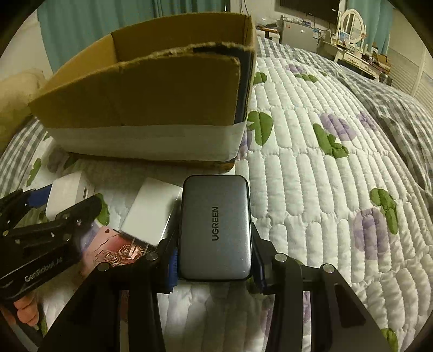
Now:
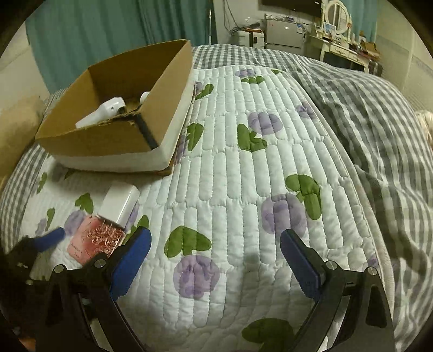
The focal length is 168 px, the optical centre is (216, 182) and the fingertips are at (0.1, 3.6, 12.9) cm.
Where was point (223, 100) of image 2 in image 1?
[285, 92]
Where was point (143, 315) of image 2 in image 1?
out of view
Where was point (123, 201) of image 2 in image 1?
[166, 210]
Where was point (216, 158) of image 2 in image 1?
[300, 160]
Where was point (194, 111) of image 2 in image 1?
[252, 98]
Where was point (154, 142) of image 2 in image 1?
[243, 113]
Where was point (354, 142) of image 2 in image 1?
[413, 160]
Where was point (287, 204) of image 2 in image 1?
[374, 219]
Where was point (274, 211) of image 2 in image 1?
[363, 228]
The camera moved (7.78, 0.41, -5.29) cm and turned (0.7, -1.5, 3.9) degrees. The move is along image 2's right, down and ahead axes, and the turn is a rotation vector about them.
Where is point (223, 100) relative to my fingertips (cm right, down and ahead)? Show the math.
Same point in image 1: (285, 92)
Lens distortion: too large to triangulate
Estimated depth ≈ 23.9 cm
Right of the camera ≈ 1.1 cm
Down from the camera ≈ -12.7 cm
From the fingertips = (right, down, depth) - fingertips = (1.1, -12.7, 23.9) - (0.1, 3.6, 12.9) = (1.0, -16.3, 11.0) cm
If I closed now, would that point be between the fingertips? no
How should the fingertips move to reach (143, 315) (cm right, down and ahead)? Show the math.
Same point in image 1: out of view, so can't triangulate
Estimated depth ≈ 11.4 cm
Right of the camera ≈ -7.3 cm
Down from the camera ≈ 13.3 cm
From the fingertips = (right, down, depth) - fingertips = (-7.3, 13.3, 11.4) - (0.1, 3.6, 12.9) = (-7.4, 9.7, -1.5) cm
If I closed now, would that point be between the fingertips? no
